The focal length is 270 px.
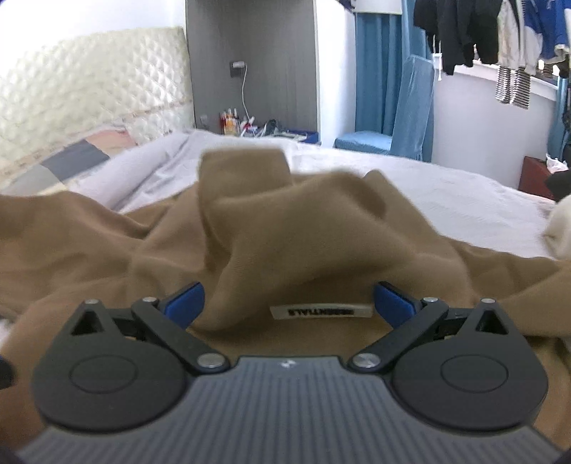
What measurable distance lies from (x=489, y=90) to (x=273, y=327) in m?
2.415

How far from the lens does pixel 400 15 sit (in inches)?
57.22

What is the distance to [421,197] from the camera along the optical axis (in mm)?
421

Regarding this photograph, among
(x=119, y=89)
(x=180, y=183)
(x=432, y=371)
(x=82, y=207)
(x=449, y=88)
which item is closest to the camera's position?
(x=432, y=371)

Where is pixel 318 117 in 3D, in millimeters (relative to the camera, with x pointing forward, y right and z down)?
(1440, 177, -644)

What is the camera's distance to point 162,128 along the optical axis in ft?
3.355

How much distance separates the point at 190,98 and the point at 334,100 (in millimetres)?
937

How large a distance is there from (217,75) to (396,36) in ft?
4.852

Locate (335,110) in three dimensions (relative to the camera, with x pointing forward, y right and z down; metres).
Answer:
(1.615, 0.315, -0.784)

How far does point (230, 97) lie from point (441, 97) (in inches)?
65.14

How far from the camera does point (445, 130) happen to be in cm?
182.2

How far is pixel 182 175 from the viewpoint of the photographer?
2.134ft

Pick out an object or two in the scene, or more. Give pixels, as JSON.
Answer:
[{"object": "hood", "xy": [286, 243]}]

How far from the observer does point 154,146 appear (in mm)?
666

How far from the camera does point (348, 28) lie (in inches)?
61.49

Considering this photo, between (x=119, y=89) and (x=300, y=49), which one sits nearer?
(x=119, y=89)

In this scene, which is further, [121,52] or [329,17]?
[329,17]

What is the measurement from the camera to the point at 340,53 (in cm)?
153.9
